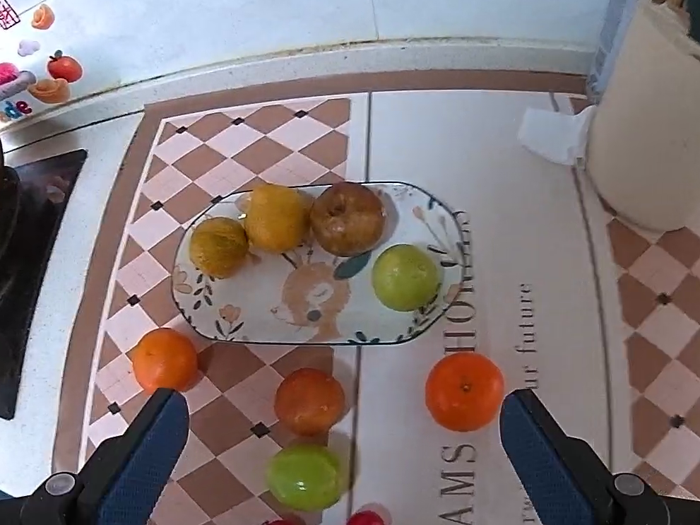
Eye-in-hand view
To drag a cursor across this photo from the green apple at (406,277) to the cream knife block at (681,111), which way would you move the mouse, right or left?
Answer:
right
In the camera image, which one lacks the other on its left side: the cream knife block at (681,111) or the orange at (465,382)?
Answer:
the orange
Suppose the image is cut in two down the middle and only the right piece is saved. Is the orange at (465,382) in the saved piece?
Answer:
yes
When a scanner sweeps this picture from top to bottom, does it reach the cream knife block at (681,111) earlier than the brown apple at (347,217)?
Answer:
yes
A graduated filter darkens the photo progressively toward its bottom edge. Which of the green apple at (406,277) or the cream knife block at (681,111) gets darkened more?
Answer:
the green apple
